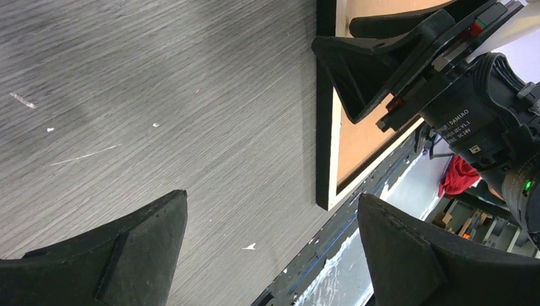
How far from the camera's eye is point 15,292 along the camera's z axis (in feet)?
0.170

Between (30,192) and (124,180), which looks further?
(124,180)

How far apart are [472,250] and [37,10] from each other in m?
0.186

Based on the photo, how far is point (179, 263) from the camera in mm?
262

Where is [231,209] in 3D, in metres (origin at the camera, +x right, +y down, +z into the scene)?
(-0.036, 0.052, 0.284)

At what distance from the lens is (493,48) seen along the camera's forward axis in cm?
17.6

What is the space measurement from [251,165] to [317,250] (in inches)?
10.05

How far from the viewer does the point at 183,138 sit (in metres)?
0.217

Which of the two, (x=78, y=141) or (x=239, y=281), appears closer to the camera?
(x=78, y=141)

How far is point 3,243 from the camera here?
162 millimetres

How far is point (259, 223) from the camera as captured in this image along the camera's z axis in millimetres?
328

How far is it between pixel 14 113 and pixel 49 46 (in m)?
0.035

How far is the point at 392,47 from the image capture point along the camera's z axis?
18.5 centimetres

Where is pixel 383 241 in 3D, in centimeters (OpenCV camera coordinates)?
(4.2, 3.2, 11.1)

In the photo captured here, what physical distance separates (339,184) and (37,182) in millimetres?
330

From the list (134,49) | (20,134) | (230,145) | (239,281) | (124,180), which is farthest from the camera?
(239,281)

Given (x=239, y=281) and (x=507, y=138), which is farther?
(x=239, y=281)

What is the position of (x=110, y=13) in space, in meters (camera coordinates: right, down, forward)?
(-0.080, -0.070, 0.156)

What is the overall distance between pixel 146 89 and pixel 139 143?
34 mm

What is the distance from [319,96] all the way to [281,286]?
27.4cm

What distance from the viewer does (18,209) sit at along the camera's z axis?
160 mm

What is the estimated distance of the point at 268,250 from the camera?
0.364 meters

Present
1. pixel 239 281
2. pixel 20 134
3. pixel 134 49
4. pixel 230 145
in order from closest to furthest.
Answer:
pixel 20 134
pixel 134 49
pixel 230 145
pixel 239 281
